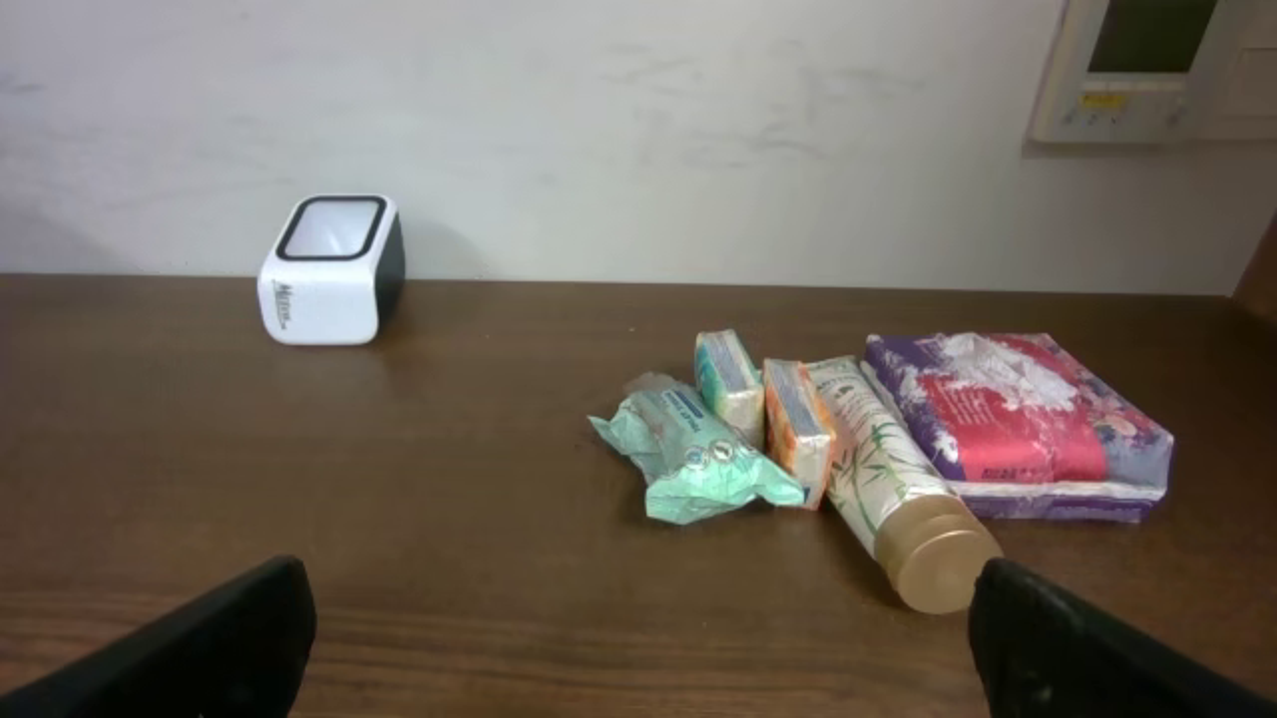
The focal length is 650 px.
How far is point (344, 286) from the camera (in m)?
0.49
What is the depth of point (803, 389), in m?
0.36
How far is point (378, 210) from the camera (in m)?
0.55
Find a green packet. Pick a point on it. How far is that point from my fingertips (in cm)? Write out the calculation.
Where the fingertips would meet: pixel (631, 594), depth ~ 9.5 cm
Green packet: pixel (707, 471), depth ~ 31.8 cm
Ahead = object depth - fingertip depth = 31.8 - 9.5 = 22.3 cm
Right of the fingertips ~ 3.7 cm
Down from the fingertips ~ 2.2 cm
Total distance = sqrt(ahead**2 + right**2 + down**2) = sqrt(22.3**2 + 3.7**2 + 2.2**2) = 22.7 cm
